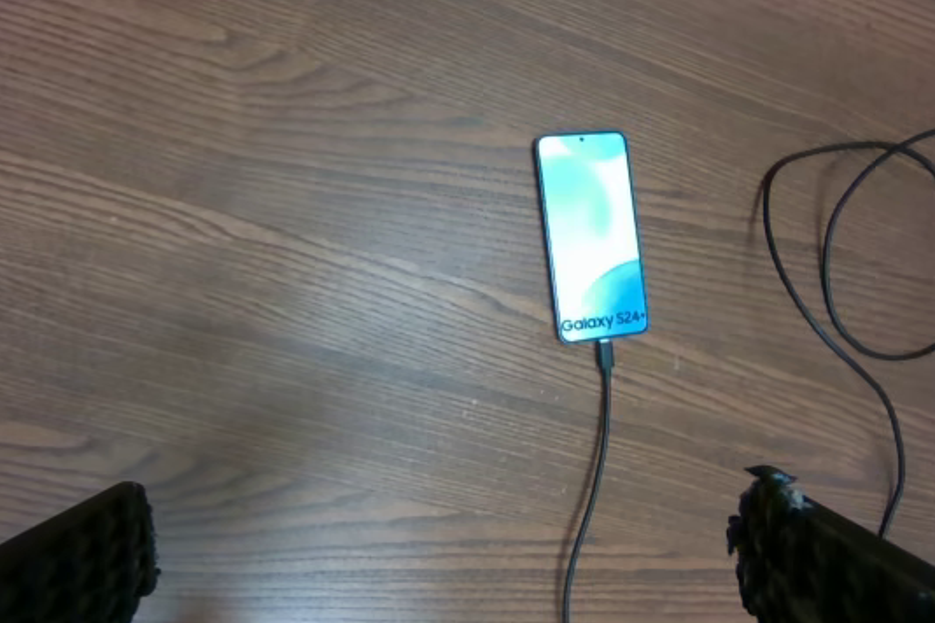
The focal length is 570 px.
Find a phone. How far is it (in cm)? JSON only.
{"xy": [585, 181], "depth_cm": 42.9}
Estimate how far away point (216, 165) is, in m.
0.380
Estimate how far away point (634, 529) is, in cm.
44.2
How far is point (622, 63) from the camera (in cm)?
44.9
